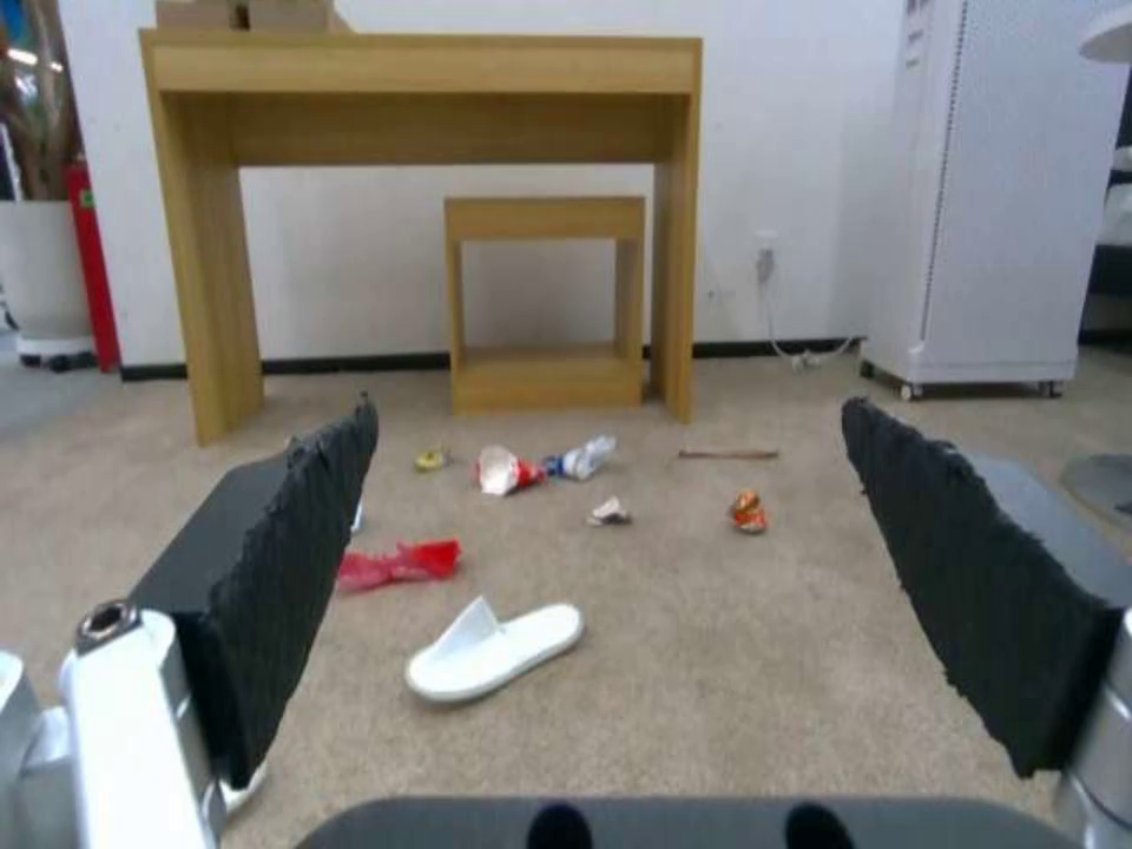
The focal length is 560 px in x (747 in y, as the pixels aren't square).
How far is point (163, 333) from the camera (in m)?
2.01
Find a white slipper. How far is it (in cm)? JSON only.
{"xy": [481, 652], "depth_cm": 78.6}
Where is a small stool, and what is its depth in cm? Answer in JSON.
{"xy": [564, 375], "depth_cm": 177.5}
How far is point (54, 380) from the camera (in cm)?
206.2
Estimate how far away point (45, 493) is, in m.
1.28
